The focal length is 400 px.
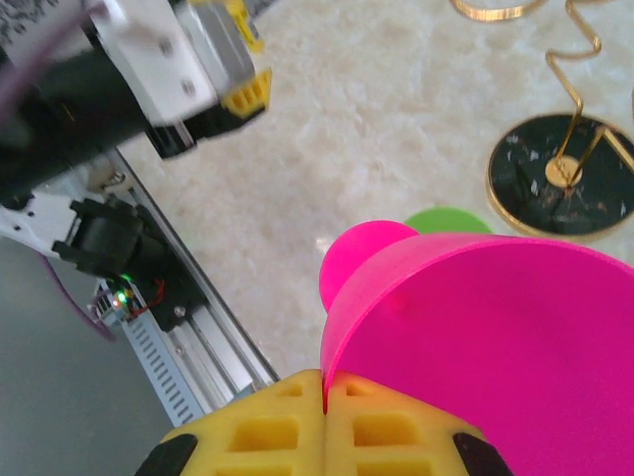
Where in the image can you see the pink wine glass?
(482,337)

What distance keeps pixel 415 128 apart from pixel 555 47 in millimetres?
203

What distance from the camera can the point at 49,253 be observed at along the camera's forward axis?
15.93 inches

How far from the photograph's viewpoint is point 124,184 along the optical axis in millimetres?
623

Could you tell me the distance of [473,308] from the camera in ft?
0.437

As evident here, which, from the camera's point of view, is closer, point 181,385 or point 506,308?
point 506,308

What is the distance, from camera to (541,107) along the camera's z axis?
0.484 meters

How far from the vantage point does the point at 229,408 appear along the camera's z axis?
0.237ft

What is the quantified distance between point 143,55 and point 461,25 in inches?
20.09

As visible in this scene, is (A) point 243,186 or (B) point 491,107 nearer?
(B) point 491,107

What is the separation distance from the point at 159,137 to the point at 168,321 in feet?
1.027

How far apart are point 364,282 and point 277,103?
545 mm

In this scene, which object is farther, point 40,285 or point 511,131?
point 40,285

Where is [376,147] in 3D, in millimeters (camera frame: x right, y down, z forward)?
(79, -120, 530)

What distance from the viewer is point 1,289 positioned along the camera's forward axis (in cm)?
63.1

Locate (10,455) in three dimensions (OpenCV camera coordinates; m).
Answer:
(-0.404, 0.286, 0.525)

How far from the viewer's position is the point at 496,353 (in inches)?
5.23

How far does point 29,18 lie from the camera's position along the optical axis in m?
0.551
